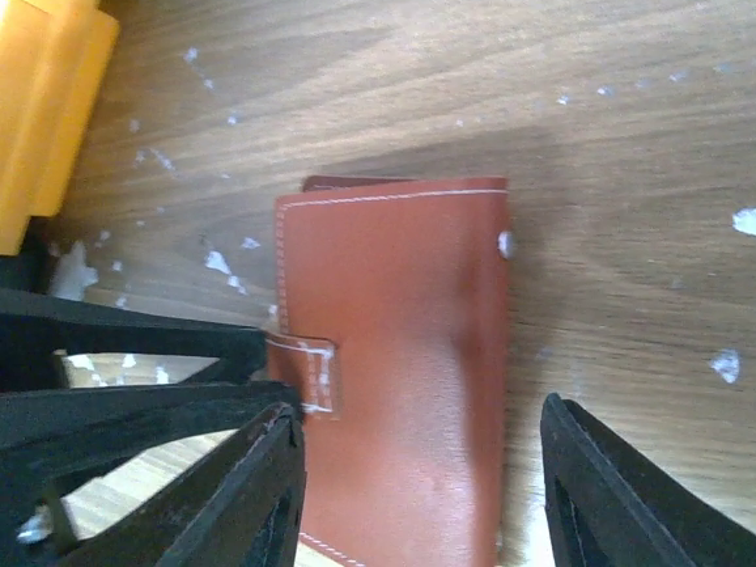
Prompt: Which side of the fingers is the orange bin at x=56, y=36 on, and how far over (millimetres)? Return JSON. Use signs: + is right.
Response: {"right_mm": -142}

Prompt: Determine, in the wrist camera frame, whether the TCP must shift up or down to point straight at the orange bin. Return JSON.
Response: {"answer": "up"}

Prompt: Along the tool's pointing axis, how far past the tip is the orange bin (millimetres)? Return JSON.
Response: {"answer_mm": 142}

